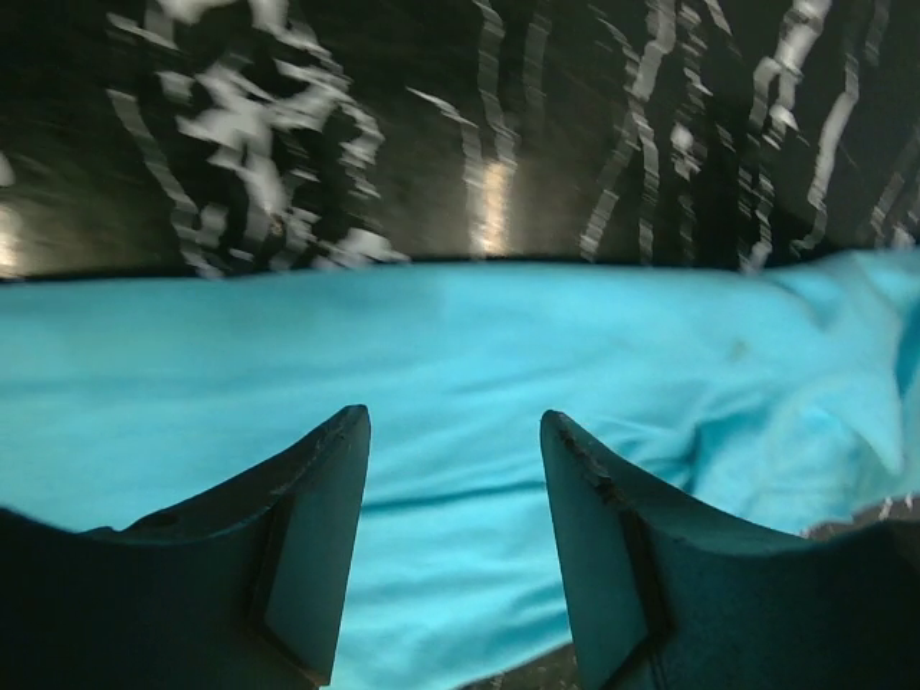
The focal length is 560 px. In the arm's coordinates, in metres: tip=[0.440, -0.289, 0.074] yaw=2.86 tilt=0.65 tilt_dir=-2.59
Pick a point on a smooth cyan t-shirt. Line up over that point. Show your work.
Smooth cyan t-shirt: pixel (430, 337)
Where the gripper would land: (382, 347)
Gap right in the image ≈ 0.018 m
Gap up in the image ≈ 0.001 m
Image right, in the arm's axes = (cos(yaw), sin(yaw)) = (cos(2.86), sin(2.86)) = (-0.961, 0.278)
Image up, in the arm's axes = (-sin(yaw), cos(yaw)) = (-0.278, -0.961)
Move = gap right * image right + gap up * image up = 0.018 * (-0.961, 0.278) + 0.001 * (-0.278, -0.961) = (-0.018, 0.004) m
Target = tip + move = (0.440, -0.289) + (-0.018, 0.004) = (0.422, -0.285) m
Length of the move = sqrt((-0.018)^2 + 0.004^2) = 0.018 m
Lined up before the move (within 0.02 m)? 0.018 < 0.02, so yes
